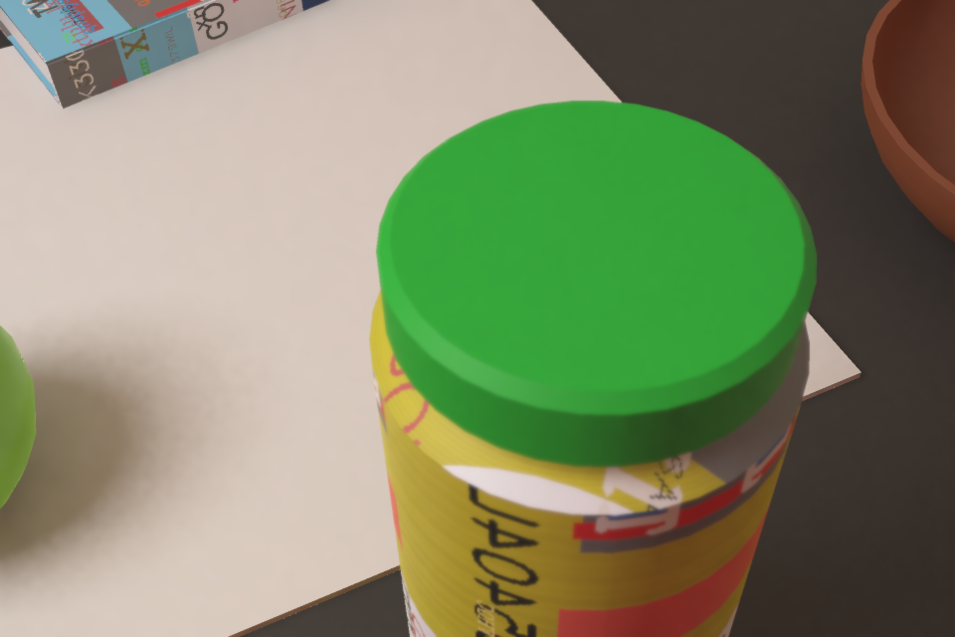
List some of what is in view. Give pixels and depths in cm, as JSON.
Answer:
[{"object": "jar", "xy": [586, 371], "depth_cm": 13.8}]

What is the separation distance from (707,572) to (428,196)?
6.8 centimetres

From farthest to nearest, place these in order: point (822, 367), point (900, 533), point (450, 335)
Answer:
point (822, 367) → point (900, 533) → point (450, 335)

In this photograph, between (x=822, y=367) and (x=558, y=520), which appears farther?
(x=822, y=367)

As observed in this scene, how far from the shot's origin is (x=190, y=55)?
1.429ft

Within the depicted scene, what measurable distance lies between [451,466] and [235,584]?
0.509 ft

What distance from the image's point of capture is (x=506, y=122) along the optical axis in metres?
0.169

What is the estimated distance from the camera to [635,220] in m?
0.155

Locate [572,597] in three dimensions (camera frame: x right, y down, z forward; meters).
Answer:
(0.014, 0.040, 0.165)

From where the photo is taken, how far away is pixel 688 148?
165mm

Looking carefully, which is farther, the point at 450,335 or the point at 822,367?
the point at 822,367

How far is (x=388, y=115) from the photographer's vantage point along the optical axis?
411mm

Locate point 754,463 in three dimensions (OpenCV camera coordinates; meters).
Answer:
(0.037, 0.019, 0.153)

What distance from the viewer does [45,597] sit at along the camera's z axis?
288 mm

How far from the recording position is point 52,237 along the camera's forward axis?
0.373 m

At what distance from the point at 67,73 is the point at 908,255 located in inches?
11.49

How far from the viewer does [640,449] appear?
142 millimetres

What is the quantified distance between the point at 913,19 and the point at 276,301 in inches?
9.10
